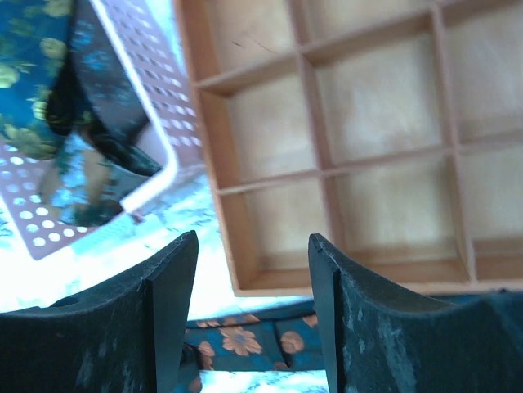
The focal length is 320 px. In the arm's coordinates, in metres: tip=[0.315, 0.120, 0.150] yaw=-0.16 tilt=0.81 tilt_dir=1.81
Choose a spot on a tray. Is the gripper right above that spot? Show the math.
Tray: pixel (360, 120)
Spot straight below the gripper: (319, 201)
Gap right in the image: about 0.032 m
Gap up in the image: about 0.065 m
Image right, in the arm's axes = (cos(yaw), sin(yaw)) = (cos(-0.16), sin(-0.16)) = (0.987, -0.159)
Image up, in the arm's axes = (-sin(yaw), cos(yaw)) = (0.159, 0.987)
Move = gap right * image right + gap up * image up = 0.032 * (0.987, -0.159) + 0.065 * (0.159, 0.987) = (0.042, 0.059) m
New position = tip + move = (0.315, 0.120) + (0.042, 0.059) = (0.357, 0.179) m
Distance to move = sqrt(0.042^2 + 0.059^2) = 0.072 m
Lined up (within 0.02 m)? 0.072 >= 0.02, so no
